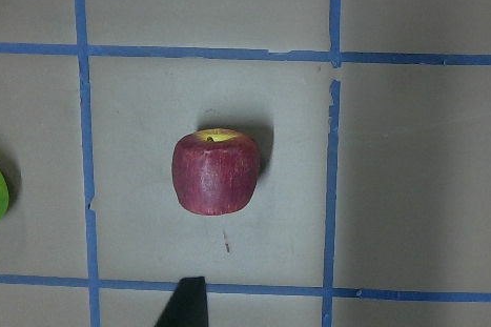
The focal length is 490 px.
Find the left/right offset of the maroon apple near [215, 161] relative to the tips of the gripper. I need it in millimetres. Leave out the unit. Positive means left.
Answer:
+97
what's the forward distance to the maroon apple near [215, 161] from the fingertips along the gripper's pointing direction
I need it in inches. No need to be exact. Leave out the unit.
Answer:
10
